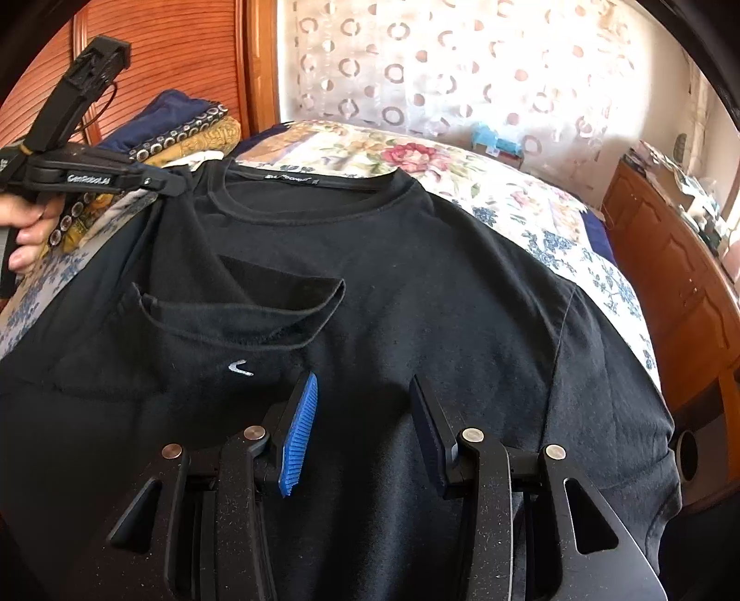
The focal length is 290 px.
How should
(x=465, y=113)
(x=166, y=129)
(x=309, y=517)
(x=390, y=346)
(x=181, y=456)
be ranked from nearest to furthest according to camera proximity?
(x=181, y=456) → (x=309, y=517) → (x=390, y=346) → (x=166, y=129) → (x=465, y=113)

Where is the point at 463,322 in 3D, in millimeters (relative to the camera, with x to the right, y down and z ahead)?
(56, 9, 151)

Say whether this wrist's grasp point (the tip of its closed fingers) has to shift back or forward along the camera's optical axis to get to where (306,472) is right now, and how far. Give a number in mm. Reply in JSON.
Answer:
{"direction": "back", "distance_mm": 30}

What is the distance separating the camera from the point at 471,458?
69mm

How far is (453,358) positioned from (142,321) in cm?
17.5

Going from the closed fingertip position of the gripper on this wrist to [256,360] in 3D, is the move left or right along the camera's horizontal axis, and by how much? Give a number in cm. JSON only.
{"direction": "left", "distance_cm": 5.3}

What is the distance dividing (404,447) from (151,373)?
0.132 meters

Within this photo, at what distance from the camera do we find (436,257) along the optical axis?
0.184m

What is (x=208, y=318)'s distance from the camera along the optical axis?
13.2cm

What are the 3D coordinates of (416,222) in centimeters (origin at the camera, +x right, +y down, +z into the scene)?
(4.1, -6.3, 20.7)

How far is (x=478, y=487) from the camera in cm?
5.5

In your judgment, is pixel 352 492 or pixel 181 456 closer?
pixel 181 456

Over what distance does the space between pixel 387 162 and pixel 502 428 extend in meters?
0.951

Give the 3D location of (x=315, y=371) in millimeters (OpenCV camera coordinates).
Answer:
(-22, 30, 130)

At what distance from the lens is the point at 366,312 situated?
0.501ft

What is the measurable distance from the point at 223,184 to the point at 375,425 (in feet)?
0.816

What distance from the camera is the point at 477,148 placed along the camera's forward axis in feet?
4.548

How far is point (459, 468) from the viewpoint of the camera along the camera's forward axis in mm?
67

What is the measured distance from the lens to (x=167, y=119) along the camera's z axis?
0.745 feet

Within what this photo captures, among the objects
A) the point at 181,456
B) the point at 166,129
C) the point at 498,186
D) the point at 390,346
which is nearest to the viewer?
the point at 181,456

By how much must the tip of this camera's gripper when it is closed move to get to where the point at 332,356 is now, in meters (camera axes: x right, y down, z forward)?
(-0.015, -0.013, 0.006)

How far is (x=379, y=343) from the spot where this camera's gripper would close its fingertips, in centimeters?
2.2

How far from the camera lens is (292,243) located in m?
0.188

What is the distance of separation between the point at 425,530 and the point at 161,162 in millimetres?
407

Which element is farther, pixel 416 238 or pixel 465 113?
pixel 465 113

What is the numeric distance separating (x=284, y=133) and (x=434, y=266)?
1.118m

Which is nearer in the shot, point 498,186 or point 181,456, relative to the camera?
point 181,456
